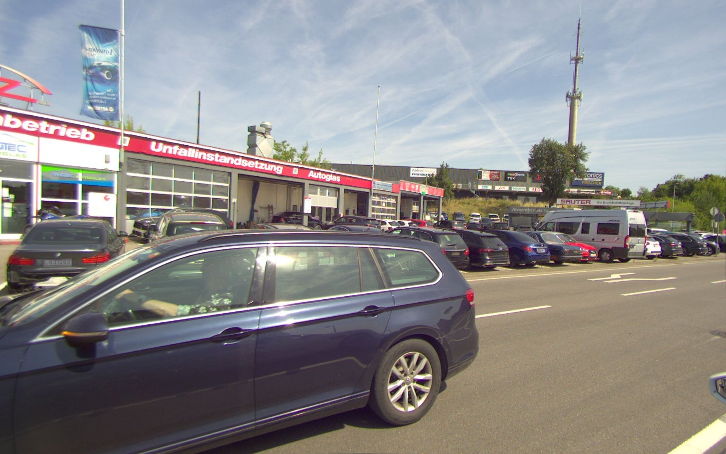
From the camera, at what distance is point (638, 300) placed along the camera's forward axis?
814 centimetres

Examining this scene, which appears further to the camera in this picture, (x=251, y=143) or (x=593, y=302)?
(x=251, y=143)

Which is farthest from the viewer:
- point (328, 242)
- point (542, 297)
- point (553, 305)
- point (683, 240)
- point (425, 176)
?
point (425, 176)

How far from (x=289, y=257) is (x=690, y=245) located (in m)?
31.1

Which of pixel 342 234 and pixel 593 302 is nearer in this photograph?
pixel 342 234

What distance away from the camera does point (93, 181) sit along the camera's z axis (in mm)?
15757

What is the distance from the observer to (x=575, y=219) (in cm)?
2068

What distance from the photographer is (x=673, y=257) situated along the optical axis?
2077 cm

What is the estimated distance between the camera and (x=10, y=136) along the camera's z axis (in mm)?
13522

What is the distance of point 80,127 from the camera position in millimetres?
15187

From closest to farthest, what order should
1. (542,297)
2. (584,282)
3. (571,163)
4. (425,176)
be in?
(542,297) < (584,282) < (571,163) < (425,176)

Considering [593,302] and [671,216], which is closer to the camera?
[593,302]

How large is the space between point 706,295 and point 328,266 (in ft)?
33.5

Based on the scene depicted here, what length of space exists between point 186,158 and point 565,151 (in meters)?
63.3

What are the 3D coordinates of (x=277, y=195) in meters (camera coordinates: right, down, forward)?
(-7.41, -2.78, 31.34)

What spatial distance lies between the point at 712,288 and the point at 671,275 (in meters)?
3.00

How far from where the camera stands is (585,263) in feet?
52.2

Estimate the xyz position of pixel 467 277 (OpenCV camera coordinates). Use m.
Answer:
(0.91, 0.41, 3.34)

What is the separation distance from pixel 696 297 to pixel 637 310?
2920mm

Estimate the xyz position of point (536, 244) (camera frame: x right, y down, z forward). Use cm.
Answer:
(685, 58, 1495)

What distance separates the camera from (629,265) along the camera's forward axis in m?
16.2

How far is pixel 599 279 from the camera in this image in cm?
1141

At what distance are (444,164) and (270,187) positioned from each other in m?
53.2
